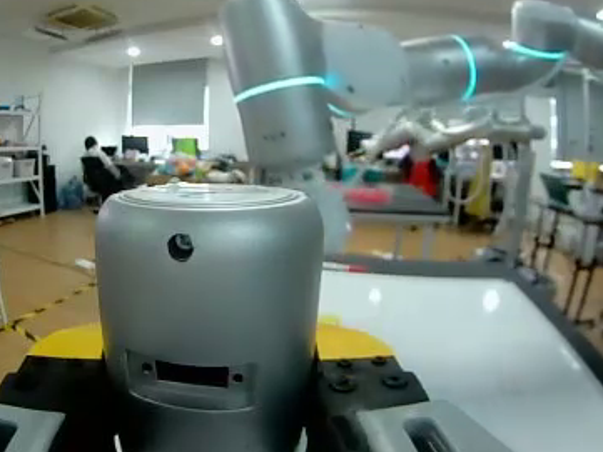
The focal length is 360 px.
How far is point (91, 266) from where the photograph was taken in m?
2.551

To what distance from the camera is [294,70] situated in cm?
31.4

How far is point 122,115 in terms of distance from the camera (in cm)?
522.7

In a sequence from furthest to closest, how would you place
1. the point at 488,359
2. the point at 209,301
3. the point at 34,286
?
the point at 34,286 > the point at 488,359 > the point at 209,301

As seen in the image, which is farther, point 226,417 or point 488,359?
point 488,359

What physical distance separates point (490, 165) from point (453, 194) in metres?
0.750

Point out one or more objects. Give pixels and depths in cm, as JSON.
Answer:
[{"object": "probe", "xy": [209, 331], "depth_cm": 6.8}]

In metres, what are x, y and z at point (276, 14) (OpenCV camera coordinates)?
(-0.016, -0.205, 0.301)

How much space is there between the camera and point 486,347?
1.540ft

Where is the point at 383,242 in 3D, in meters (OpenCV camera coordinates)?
(0.860, 0.188, 3.645)

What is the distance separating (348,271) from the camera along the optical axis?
2.596 ft

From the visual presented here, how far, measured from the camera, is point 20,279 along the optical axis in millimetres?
2020

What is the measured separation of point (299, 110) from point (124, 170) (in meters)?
5.113

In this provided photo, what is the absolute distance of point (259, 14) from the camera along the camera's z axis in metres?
0.298

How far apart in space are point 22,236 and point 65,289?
161.9 centimetres

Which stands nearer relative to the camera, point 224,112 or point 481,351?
point 481,351

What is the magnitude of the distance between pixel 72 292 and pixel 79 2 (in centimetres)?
300.2

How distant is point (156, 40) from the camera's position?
4041mm
